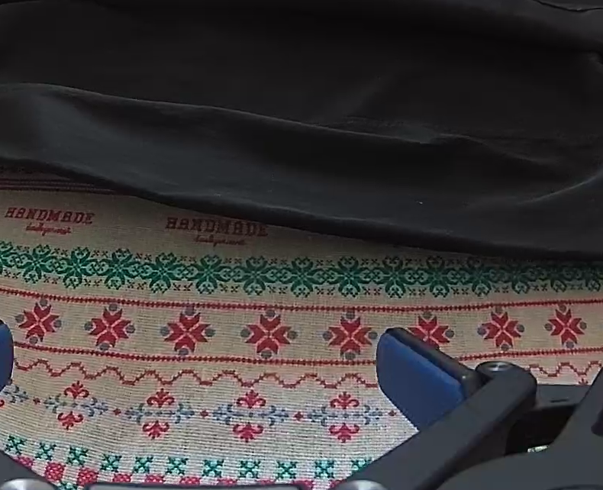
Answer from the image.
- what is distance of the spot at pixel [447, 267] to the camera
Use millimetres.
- Maybe 207 millimetres.
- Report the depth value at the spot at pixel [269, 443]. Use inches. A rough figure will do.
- I'd estimate 6 inches.
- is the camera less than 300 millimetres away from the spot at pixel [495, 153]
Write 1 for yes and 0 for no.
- 1
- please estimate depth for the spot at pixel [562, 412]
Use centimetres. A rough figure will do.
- 9 centimetres or so.
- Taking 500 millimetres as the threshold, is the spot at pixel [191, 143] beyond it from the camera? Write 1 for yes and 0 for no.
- 0
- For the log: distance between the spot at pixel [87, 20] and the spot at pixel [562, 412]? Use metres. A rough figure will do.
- Estimated: 0.30 metres.
